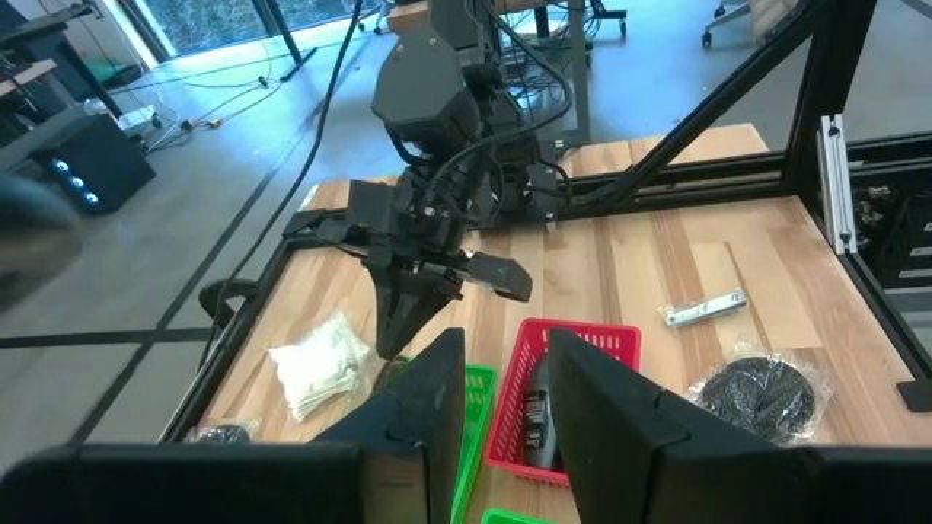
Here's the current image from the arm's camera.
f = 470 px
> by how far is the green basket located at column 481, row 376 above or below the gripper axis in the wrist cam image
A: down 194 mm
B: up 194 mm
A
